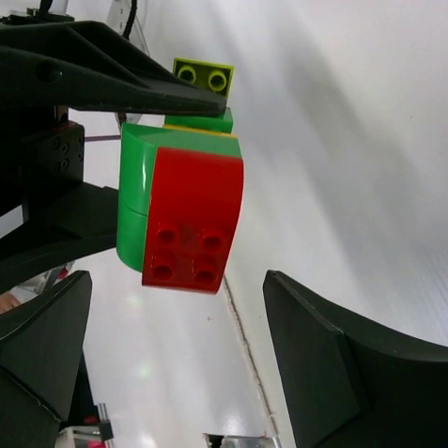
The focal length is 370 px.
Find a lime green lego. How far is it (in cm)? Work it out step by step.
Position in the image: (210, 76)
Edge pixels: (174, 69), (230, 82)
Size in pixels = √((230 - 174)² + (82 - 69)²) = 57 px
Actual size ≈ 2.9 cm
Distance from the camera = focal length × actual size / size in pixels = 370 × 2.9 / 57 = 18.8 cm
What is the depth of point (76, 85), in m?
0.144
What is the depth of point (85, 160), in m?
0.740
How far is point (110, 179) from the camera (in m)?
0.633
